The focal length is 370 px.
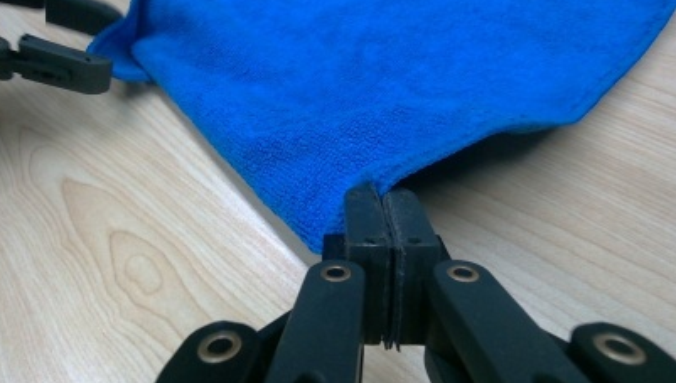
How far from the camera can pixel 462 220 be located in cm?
15.3

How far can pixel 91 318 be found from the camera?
158 mm

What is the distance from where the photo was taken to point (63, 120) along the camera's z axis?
238mm

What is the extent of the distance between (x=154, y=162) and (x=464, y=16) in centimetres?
19.8

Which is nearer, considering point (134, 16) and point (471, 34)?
point (471, 34)

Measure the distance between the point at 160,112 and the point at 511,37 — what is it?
210mm

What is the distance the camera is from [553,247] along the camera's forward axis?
140 mm

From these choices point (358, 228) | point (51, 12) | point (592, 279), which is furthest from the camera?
point (51, 12)

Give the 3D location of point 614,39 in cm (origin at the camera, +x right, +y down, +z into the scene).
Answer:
(14.5, -7.9, 18.7)

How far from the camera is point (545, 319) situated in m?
0.127

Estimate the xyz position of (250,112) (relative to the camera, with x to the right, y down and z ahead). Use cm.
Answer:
(-4.6, -4.2, 19.4)

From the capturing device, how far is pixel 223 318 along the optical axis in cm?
14.8

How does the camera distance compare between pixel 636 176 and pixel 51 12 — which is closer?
pixel 636 176

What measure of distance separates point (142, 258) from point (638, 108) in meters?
0.240

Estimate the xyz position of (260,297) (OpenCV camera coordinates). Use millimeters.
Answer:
(-32, 43, 150)

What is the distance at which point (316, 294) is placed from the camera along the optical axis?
2.50 inches

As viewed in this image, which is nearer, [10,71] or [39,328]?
[39,328]

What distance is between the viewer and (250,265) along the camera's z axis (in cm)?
15.9

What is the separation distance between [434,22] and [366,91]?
0.223ft

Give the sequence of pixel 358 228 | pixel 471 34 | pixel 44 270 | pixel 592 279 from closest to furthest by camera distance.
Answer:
1. pixel 358 228
2. pixel 592 279
3. pixel 44 270
4. pixel 471 34

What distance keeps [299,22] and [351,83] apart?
7.2cm

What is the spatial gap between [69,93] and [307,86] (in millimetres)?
174

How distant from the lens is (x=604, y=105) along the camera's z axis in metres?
0.171
